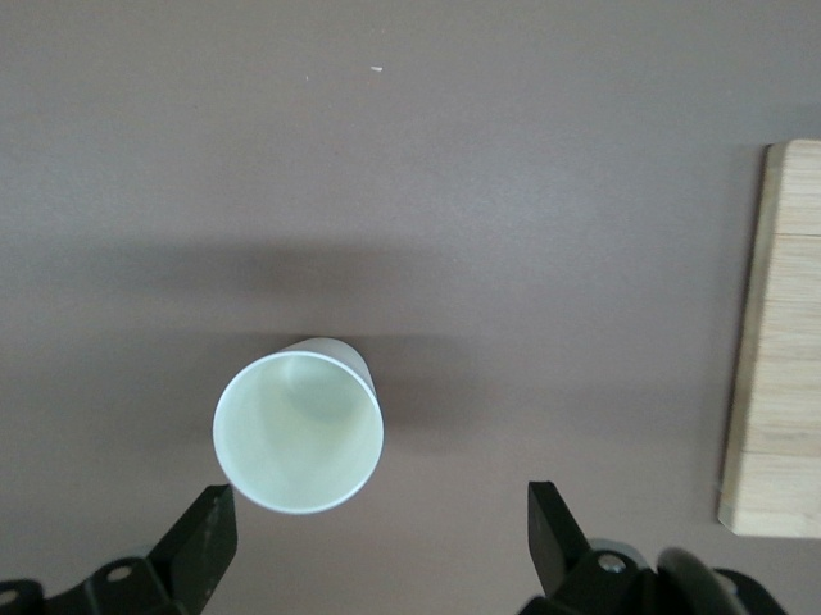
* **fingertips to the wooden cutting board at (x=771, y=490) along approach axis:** 13cm.
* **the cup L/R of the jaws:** Left.
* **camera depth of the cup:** 29cm.
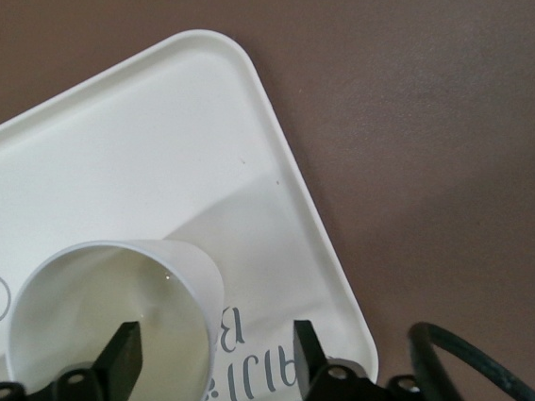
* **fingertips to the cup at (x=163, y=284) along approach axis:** 4cm.
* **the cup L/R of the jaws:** Left.
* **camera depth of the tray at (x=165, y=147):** 21cm.
